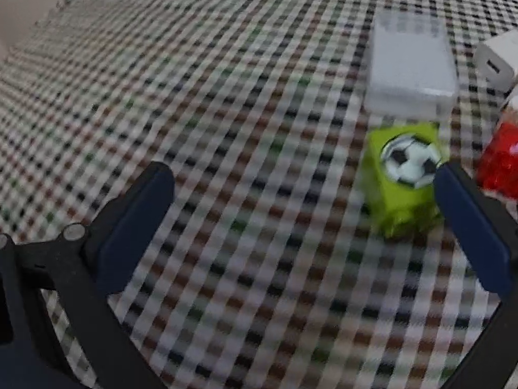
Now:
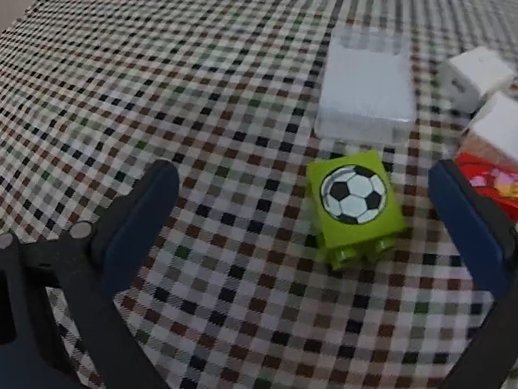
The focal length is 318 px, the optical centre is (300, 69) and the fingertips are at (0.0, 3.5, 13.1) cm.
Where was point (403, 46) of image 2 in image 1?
[440, 30]
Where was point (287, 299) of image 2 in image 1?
[345, 267]
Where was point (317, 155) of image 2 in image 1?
[368, 128]
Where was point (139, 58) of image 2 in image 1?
[183, 43]
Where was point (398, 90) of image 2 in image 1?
[440, 69]
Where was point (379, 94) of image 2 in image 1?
[422, 73]
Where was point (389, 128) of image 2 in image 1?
[433, 105]
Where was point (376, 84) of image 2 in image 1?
[419, 64]
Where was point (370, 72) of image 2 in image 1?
[412, 53]
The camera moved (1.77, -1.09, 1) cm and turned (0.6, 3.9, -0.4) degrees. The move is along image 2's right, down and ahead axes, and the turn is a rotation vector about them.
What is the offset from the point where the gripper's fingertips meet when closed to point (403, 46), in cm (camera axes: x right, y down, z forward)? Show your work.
In image 1: (440, 30)
Lens distortion: too large to triangulate
Estimated depth ≈ 21.7 cm
Right of the camera ≈ 7.3 cm
Down from the camera ≈ -1.7 cm
From the fingertips = (right, down, depth) − fingertips = (7.3, -1.7, 21.7) − (0.0, 3.5, 13.1) = (7.3, -5.2, 8.6) cm
Between the fingers? no
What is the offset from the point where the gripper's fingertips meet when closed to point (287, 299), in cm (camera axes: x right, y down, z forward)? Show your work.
In image 1: (345, 267)
Lens distortion: too large to triangulate
Estimated depth ≈ 11.9 cm
Right of the camera ≈ -0.6 cm
Down from the camera ≈ 10.6 cm
From the fingertips = (right, down, depth) − fingertips = (-0.6, 10.6, 11.9) − (0.0, 3.5, 13.1) = (-0.6, 7.1, -1.2) cm
Between the fingers? no
